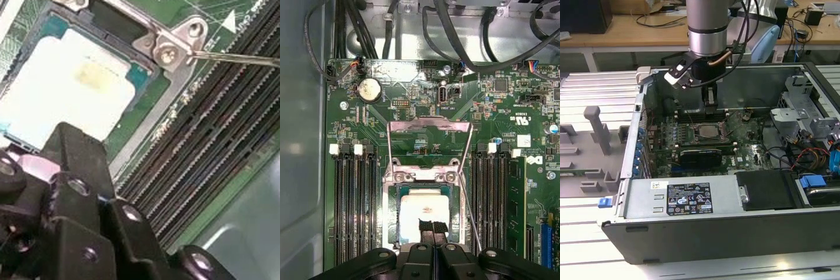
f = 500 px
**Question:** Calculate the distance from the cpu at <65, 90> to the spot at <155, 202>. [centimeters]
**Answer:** 6.9 centimeters

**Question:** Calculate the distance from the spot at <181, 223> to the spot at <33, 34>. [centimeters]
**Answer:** 11.0 centimeters

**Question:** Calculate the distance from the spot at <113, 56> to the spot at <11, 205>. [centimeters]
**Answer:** 9.8 centimeters

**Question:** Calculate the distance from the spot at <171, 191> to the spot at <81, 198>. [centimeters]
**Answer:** 11.0 centimeters

